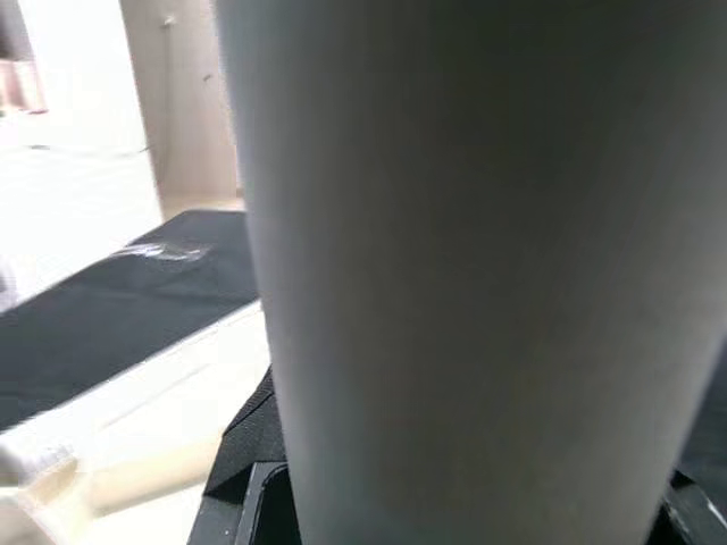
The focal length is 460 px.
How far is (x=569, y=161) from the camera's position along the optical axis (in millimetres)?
38

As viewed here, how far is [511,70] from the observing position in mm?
36

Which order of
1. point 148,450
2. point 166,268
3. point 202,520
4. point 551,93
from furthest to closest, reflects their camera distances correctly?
point 166,268, point 148,450, point 202,520, point 551,93

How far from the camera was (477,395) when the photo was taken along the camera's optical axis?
48 mm

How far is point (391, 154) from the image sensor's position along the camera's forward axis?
0.133ft

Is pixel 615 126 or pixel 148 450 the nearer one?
pixel 615 126

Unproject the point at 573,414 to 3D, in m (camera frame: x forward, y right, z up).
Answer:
(0.048, 0.022, -0.016)

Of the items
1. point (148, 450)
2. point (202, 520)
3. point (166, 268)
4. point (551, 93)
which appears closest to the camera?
point (551, 93)

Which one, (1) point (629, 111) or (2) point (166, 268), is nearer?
(1) point (629, 111)

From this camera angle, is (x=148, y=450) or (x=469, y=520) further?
(x=148, y=450)

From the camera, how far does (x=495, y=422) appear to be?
0.049 meters

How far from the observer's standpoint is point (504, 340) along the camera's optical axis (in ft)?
0.148

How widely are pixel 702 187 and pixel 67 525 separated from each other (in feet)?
1.096

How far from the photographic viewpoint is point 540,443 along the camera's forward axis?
50 millimetres

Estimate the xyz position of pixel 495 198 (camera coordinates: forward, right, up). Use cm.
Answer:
(4.0, 1.1, 0.6)

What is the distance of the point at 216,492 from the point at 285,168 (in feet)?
0.154

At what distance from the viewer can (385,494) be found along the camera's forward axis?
2.20 inches

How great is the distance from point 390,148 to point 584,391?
0.104ft

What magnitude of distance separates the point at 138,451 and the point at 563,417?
12.45 inches

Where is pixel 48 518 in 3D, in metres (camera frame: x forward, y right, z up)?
(0.256, -0.175, -0.139)

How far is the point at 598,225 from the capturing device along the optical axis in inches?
1.59

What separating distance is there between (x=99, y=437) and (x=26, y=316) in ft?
1.125

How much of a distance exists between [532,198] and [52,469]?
326 millimetres
